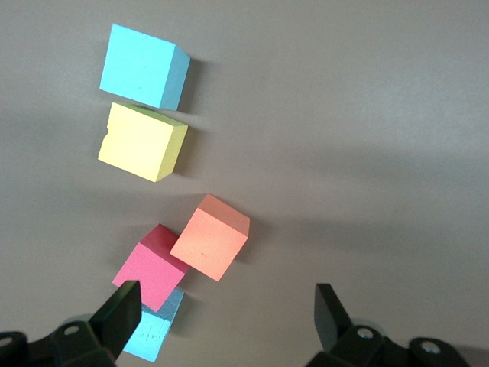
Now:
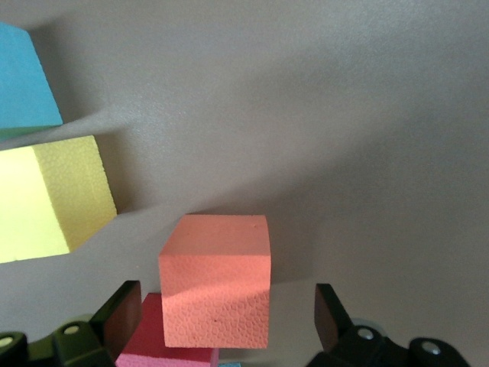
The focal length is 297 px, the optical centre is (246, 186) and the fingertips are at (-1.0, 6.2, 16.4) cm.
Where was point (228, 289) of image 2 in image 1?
[218, 242]
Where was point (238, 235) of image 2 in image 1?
[234, 219]
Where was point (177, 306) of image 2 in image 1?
[189, 236]
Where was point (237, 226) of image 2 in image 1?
[234, 215]
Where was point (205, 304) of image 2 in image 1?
[203, 243]
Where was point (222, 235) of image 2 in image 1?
[227, 215]
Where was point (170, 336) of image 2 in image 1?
[175, 249]
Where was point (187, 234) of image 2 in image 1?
[210, 204]
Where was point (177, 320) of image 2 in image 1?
[184, 243]
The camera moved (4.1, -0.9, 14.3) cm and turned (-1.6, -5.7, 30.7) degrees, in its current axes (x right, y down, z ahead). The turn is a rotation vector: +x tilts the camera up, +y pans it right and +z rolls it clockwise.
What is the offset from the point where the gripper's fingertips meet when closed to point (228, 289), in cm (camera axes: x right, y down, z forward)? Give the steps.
Same point in image 1: (218, 242)
Lens distortion: small
Corrected for the turn = (218, 242) rotated by (1.6, 5.7, -30.7) degrees = (276, 233)
Disparity in y = 233 − 289 = -56 px
Pixels from centre = 233 − 186 = 47 px
Depth = (focal length × move down − pixels from centre × move ahead) / disparity = (297 × (-0.9) − 47 × 14.3) / (-56) = (-267.3 − 672.1) / (-56) = -939.4 / (-56) = 16.8 cm
Right of the camera = (x − centre x) × depth / focal length = (228 − 246) × 16.8 / 297 = -1.0 cm
Down from the camera = (y − centre y) × depth / focal length = (289 − 186) × 16.8 / 297 = 5.8 cm
Offset = (right, down, depth) − fingertips = (-1.0, 5.8, 16.8) − (-1.0, 6.2, 16.4) = (0.0, -0.4, 0.4) cm
Would closing now pinch that exact spot? yes
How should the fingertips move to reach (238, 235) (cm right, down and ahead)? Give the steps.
Same point in image 1: (234, 219)
Lens distortion: small
Corrected for the turn = (234, 219) rotated by (1.6, 5.7, -30.7) degrees = (279, 205)
Disparity in x = 279 − 238 = 41 px
Pixels from centre = 279 − 246 = 33 px
Depth = (focal length × move right − pixels from centre × move ahead) / disparity = (297 × 4.1 − 33 × 14.3) / 41 = (1217.7 − 471.9) / 41 = 745.8 / 41 = 18.2 cm
Right of the camera = (x − centre x) × depth / focal length = (238 − 246) × 18.2 / 297 = -0.5 cm
Down from the camera = (y − centre y) × depth / focal length = (235 − 186) × 18.2 / 297 = 3.0 cm
Offset = (right, down, depth) − fingertips = (-0.5, 3.0, 18.2) − (-1.0, 6.2, 16.4) = (0.5, -3.2, 1.8) cm
Would closing now pinch that exact spot? no
